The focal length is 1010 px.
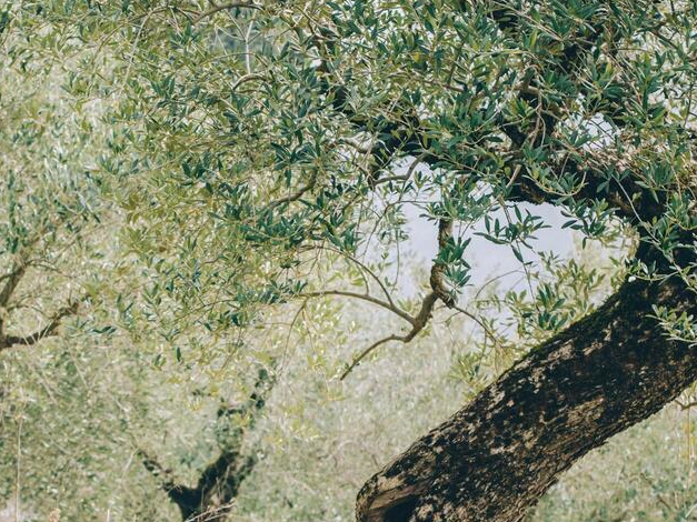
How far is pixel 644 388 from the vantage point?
274 inches

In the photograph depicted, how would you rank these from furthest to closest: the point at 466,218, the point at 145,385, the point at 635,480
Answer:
the point at 635,480
the point at 145,385
the point at 466,218

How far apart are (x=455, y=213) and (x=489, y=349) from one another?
12.5ft

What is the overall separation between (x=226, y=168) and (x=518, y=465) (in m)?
2.79

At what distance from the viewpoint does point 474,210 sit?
556cm

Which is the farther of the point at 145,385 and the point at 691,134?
the point at 145,385

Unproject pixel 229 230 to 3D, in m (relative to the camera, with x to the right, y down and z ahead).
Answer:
(-0.80, -0.21, 6.79)

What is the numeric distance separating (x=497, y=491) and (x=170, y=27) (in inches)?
153

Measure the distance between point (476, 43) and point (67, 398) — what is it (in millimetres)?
11607

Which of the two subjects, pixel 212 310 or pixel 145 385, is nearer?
pixel 212 310

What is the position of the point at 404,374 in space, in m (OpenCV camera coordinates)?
(1.09, 2.32, 20.88)

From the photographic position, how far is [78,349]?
13571 mm

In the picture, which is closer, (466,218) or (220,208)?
(466,218)

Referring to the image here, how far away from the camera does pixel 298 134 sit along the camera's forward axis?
5.95 meters

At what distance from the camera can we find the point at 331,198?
6320mm

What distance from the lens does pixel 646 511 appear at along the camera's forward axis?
19.7 meters

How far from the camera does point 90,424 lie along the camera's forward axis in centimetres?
1574

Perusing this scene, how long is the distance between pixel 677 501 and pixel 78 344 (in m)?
11.5

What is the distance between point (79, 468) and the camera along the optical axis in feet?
51.5

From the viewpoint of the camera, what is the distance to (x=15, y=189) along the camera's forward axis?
10.2 m

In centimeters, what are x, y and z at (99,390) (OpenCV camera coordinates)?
(-394, 204, 1563)

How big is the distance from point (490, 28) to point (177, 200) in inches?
98.9

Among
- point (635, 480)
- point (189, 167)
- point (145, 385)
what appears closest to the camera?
point (189, 167)
